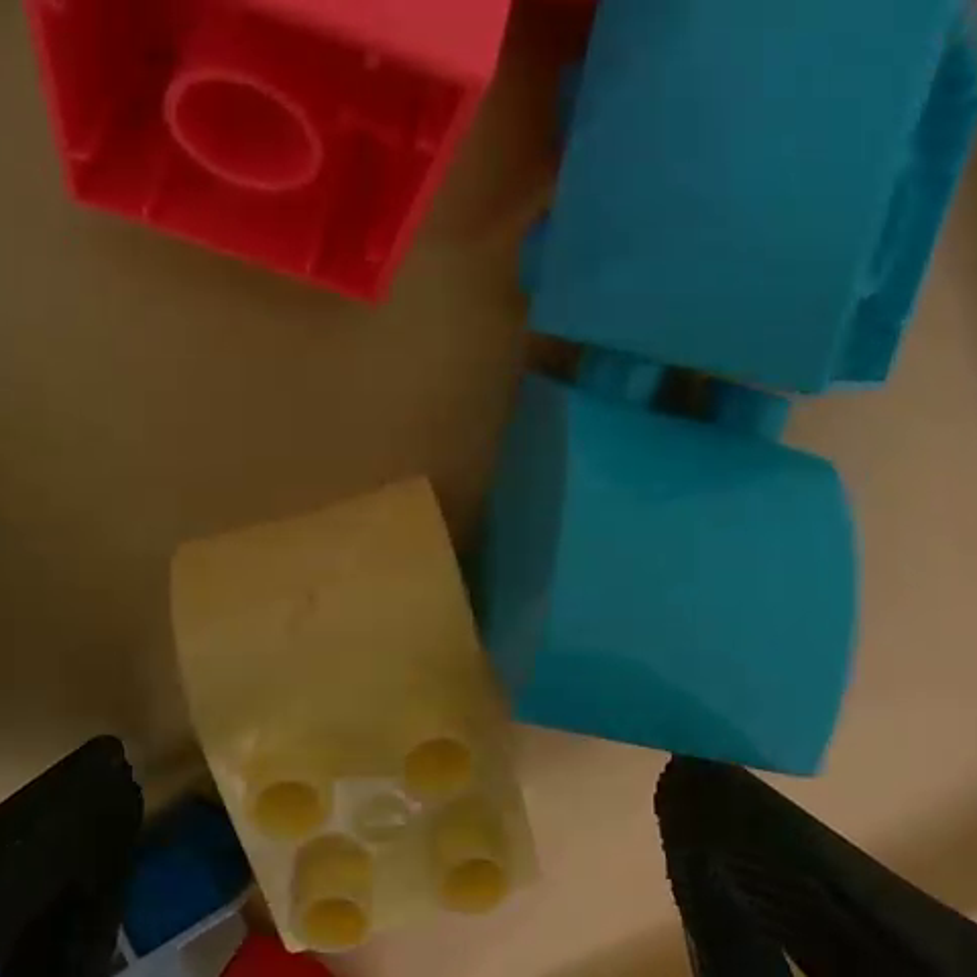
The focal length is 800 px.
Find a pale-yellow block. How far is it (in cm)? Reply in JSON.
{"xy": [355, 703], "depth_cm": 8.6}
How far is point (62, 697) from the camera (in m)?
0.104
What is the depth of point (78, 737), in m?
0.106
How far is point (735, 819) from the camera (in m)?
0.075
